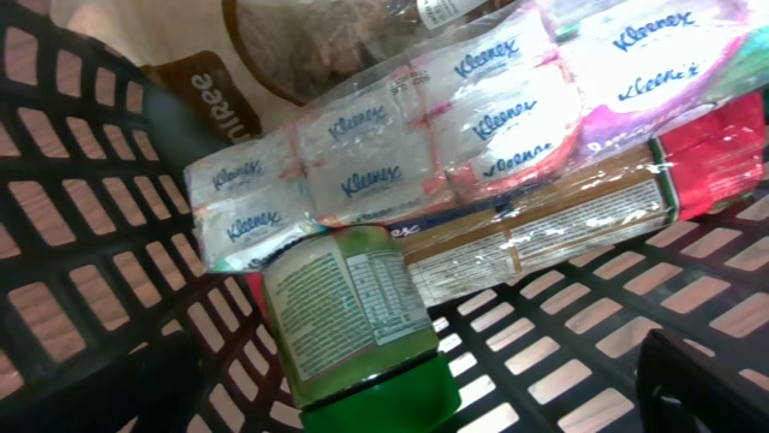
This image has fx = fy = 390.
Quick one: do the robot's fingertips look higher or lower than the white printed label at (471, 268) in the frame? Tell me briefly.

The robot's fingertips are lower in the frame.

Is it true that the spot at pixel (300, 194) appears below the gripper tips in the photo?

No.

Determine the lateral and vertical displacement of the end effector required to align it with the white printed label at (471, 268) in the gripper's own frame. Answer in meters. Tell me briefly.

Shift 0.046 m right and 0.046 m down.

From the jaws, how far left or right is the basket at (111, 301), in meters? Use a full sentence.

The arm's lateral step to align the jaws with the basket at (111, 301) is 0.102 m left.

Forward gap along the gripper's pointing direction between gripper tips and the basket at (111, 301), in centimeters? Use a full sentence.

The forward offset of the basket at (111, 301) from the gripper's fingertips along the gripper's pointing direction is 4.4 cm.

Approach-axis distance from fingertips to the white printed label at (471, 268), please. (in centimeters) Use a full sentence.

Measured along the approach axis, the fingertips are short of the white printed label at (471, 268) by 10.8 cm.

